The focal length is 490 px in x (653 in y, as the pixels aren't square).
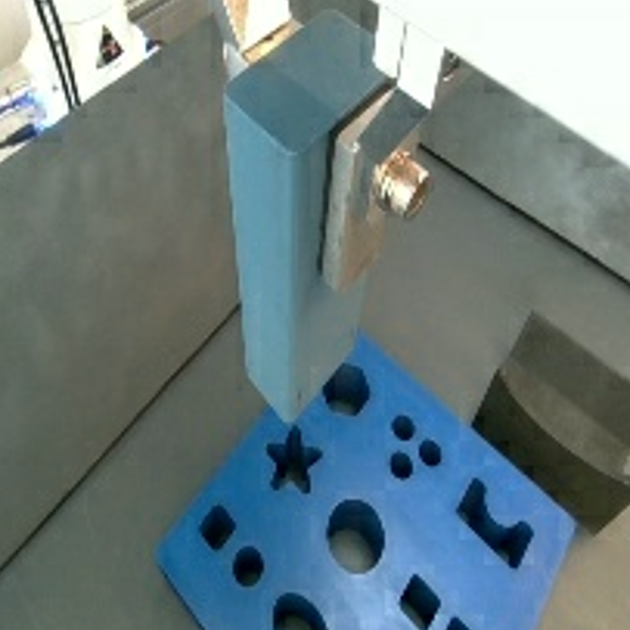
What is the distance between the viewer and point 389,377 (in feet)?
1.43

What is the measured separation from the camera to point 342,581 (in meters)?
0.35

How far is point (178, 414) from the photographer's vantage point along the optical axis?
0.46 m

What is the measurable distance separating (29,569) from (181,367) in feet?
0.62

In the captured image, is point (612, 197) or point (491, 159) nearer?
point (612, 197)

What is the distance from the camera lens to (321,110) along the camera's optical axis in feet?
0.39

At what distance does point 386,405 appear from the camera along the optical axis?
16.67 inches

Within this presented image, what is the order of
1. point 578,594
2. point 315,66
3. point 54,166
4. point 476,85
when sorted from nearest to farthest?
point 315,66 → point 54,166 → point 578,594 → point 476,85

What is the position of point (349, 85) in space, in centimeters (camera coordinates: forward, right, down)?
(12.4, 0.8, -4.3)

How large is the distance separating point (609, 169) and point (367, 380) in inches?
13.75

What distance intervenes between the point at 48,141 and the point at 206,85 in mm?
150

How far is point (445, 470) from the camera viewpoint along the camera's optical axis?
1.303 ft

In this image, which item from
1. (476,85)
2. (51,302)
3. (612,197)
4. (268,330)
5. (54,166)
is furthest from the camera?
(476,85)

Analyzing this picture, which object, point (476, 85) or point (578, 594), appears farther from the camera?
point (476, 85)

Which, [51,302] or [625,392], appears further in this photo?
[625,392]

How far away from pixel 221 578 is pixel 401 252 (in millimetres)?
347

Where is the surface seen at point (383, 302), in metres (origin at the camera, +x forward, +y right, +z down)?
(0.540, 0.074, -0.010)

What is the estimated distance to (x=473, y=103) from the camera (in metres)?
0.63

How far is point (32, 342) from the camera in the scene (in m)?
0.36

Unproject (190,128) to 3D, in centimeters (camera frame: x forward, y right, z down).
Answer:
(42.9, -11.1, -12.5)

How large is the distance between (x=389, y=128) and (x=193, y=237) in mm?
372

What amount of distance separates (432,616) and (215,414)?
0.757 feet

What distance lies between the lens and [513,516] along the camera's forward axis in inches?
15.05
